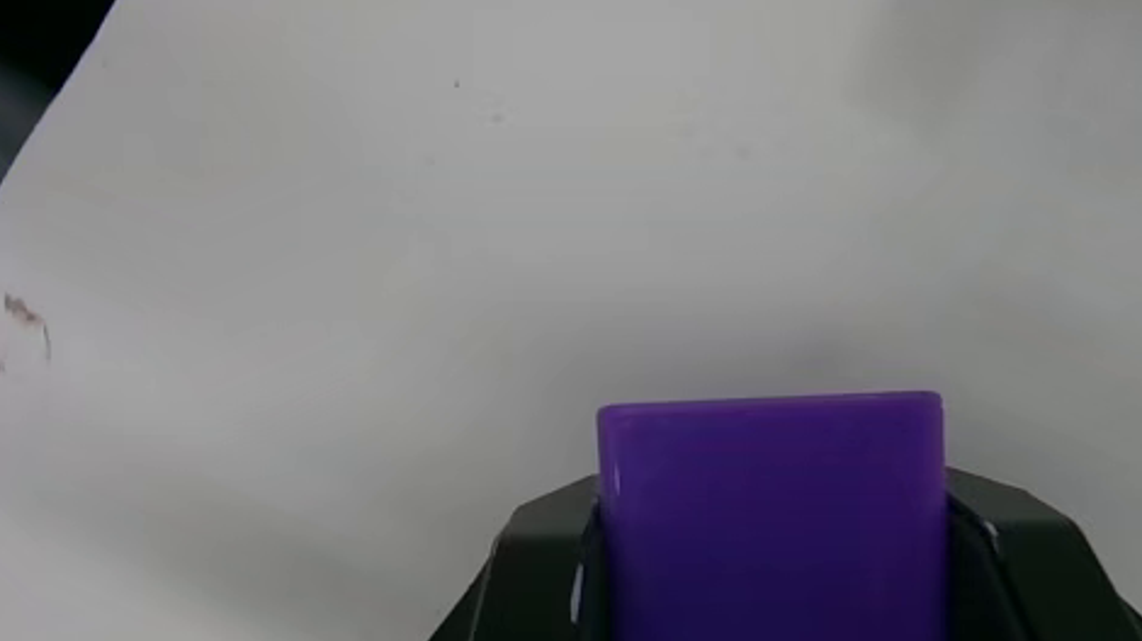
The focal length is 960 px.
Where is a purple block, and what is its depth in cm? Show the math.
Location: (773, 528)
Endpoints: (609, 579), (944, 565)
Size in the image = sqrt((944 - 609)^2 + (579 - 565)^2) = 335 px
Real size ≈ 2.8 cm
Distance = focal length * real size / size in the image = 960 * 2.8 / 335 = 8.0 cm
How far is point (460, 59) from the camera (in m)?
0.11
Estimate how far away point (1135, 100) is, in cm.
11.1
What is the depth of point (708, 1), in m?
0.11
